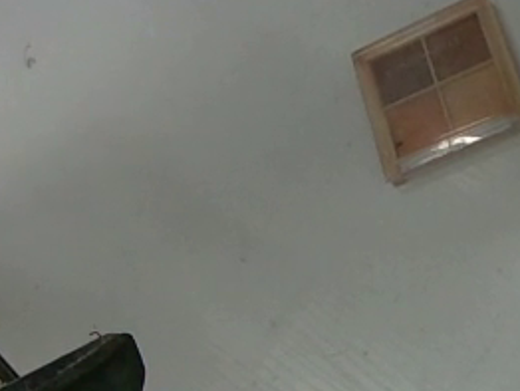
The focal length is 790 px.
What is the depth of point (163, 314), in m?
0.380
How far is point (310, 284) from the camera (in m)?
0.350
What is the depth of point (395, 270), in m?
0.334
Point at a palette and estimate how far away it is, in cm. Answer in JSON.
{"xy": [443, 90], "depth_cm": 34.0}
